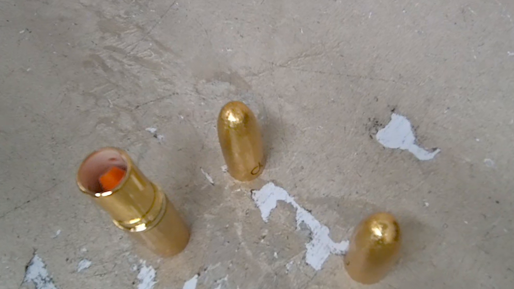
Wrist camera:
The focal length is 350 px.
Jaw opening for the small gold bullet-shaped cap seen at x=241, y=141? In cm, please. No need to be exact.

2cm

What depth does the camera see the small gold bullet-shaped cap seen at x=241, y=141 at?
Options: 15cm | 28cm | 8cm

15cm

